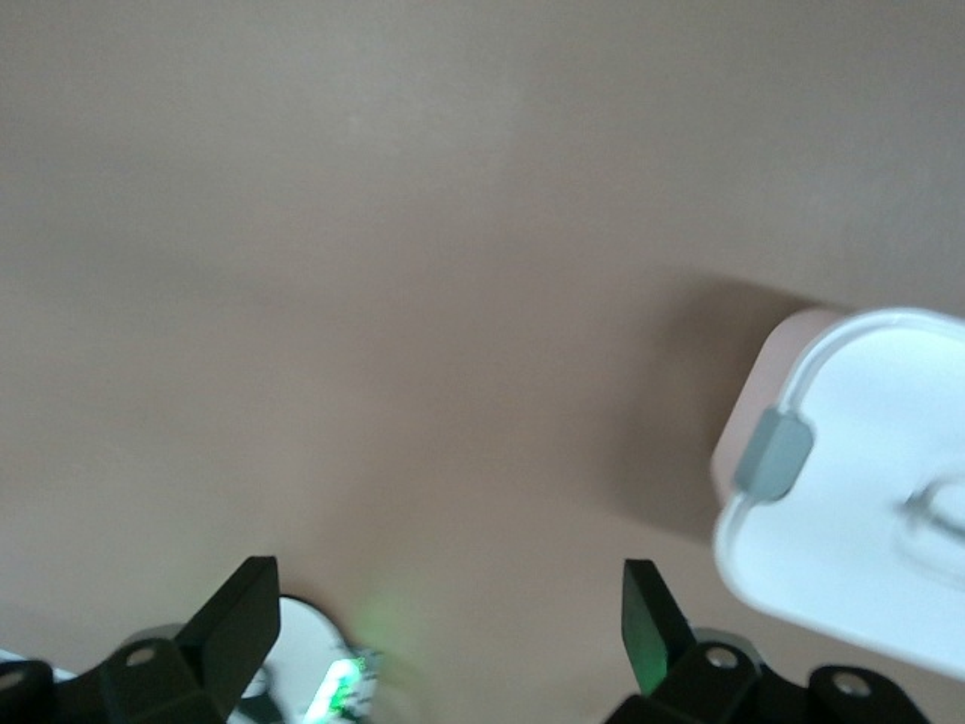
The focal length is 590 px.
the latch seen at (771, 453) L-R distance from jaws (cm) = right: 20
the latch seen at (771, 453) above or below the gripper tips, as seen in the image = above
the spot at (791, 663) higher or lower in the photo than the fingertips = lower
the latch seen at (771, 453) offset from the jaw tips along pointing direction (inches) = 9
